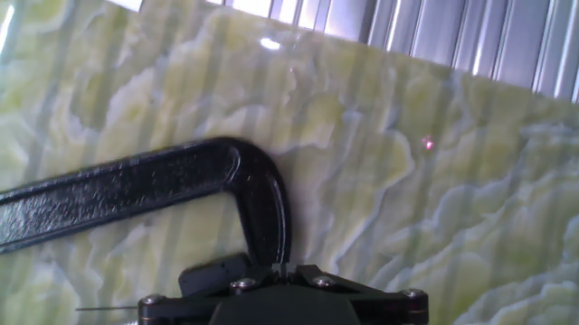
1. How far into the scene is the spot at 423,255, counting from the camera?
~0.357 m.
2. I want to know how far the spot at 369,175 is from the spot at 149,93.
~0.197 m.
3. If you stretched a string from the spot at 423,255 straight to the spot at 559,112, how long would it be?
~0.179 m.
